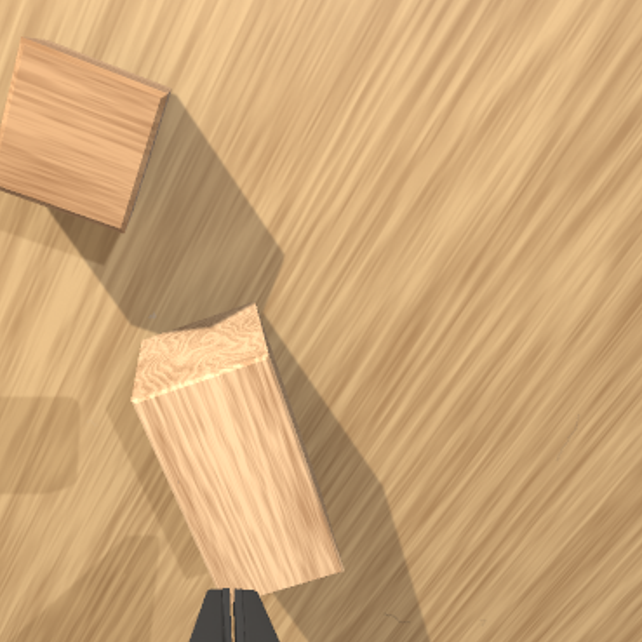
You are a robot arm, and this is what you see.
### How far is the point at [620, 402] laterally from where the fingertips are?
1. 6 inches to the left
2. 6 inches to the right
2. 6 inches to the right

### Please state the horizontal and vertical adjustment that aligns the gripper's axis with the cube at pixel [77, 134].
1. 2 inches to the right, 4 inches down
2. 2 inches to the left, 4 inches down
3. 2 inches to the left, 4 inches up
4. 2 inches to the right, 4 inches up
3. 2 inches to the left, 4 inches up

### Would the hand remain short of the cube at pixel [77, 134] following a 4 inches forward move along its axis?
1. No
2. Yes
1. No

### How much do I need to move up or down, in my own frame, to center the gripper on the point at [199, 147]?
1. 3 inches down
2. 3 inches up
2. 3 inches up

